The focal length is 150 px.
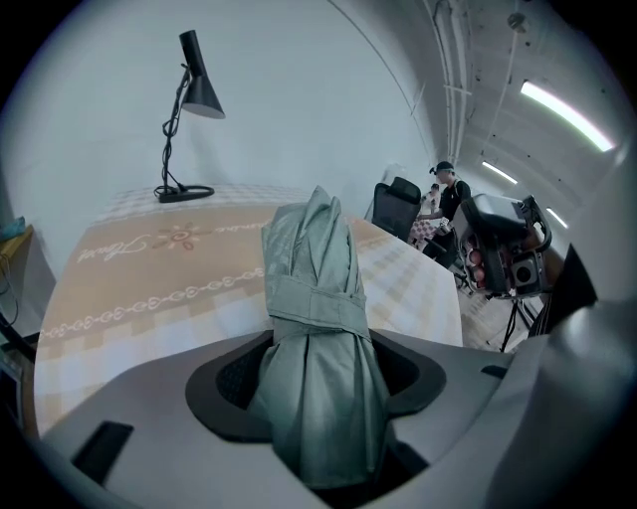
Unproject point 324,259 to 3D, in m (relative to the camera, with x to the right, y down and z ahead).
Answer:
(0.005, 0.003, 0.107)

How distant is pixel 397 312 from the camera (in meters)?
0.237

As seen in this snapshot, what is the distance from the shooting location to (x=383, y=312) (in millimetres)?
228

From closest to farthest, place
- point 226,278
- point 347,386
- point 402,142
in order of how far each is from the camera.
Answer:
point 347,386 < point 226,278 < point 402,142

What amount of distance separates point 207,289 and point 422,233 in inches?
113.24

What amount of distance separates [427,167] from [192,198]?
4.241 meters

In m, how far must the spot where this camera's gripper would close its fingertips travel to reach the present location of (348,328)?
0.027

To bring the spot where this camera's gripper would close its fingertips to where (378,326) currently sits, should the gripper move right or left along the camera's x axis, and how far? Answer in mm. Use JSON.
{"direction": "right", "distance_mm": 82}

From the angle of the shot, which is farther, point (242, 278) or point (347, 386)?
point (242, 278)

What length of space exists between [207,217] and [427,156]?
154.68 inches

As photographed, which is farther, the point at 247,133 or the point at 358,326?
the point at 247,133

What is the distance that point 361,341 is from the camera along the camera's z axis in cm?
8.5

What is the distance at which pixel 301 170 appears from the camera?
94.3 centimetres

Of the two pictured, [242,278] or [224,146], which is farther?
[224,146]

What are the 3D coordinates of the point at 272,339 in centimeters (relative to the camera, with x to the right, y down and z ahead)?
(-3.1, 5.7, 9.3)

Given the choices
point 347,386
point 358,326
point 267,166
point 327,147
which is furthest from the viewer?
point 327,147

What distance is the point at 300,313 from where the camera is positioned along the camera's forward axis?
8.8cm

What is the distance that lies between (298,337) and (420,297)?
12.88 inches

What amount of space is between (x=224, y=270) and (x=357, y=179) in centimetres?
155.8

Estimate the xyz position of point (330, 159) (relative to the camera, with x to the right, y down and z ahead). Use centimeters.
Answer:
(10.5, -75.3, 105.2)

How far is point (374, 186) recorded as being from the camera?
1.714 metres

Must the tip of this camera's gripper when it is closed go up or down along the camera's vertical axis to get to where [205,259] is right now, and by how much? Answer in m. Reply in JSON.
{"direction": "up", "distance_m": 0.047}

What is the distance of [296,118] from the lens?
698 mm

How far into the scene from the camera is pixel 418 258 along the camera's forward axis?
50.1 cm

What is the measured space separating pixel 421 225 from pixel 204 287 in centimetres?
289.1

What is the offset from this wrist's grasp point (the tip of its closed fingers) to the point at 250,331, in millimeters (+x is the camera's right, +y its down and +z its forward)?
(-81, 29, 36)

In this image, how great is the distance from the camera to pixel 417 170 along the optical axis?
2.416 m
